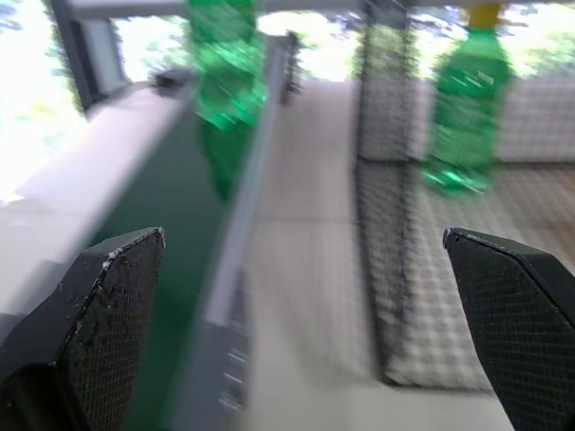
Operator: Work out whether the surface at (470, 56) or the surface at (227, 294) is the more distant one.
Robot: The surface at (470, 56).
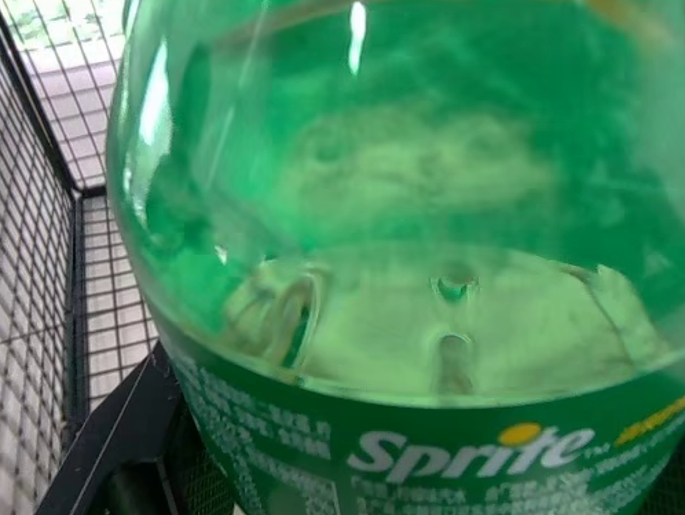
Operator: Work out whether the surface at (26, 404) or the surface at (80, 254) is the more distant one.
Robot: The surface at (80, 254).
